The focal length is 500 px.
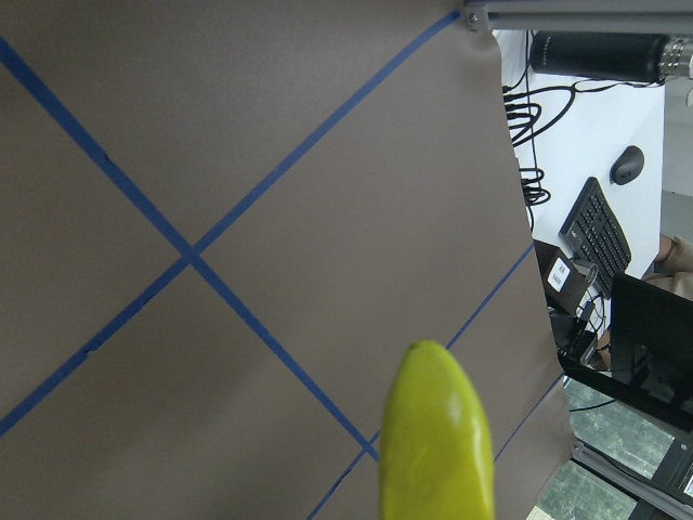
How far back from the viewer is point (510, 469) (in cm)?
104.1

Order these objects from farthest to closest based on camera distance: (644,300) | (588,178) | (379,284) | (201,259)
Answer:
(588,178)
(644,300)
(379,284)
(201,259)

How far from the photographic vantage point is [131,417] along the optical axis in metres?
0.416

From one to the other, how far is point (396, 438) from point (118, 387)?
0.287 m

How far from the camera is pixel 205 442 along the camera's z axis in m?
0.478

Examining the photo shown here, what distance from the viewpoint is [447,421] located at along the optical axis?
0.629ft

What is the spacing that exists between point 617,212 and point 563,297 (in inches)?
14.32

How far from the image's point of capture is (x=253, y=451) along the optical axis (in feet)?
1.724

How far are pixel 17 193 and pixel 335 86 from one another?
0.258 meters

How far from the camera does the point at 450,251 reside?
2.096ft

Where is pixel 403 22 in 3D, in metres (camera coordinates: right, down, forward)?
(0.052, -0.222, 0.465)

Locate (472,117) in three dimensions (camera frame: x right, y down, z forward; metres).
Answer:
(0.145, -0.166, 0.577)

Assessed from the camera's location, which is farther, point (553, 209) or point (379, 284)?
point (553, 209)

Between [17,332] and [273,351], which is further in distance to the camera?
[273,351]

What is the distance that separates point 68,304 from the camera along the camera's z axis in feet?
1.159

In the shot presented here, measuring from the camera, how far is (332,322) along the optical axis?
539 mm

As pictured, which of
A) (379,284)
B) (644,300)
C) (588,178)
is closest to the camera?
(379,284)

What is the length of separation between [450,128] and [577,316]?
0.813 meters

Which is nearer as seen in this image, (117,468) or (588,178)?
(117,468)

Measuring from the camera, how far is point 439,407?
19.7cm

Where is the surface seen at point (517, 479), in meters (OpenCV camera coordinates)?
(0.369, 0.470, 1.086)

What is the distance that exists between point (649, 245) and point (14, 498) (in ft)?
5.253

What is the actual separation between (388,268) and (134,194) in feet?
0.963
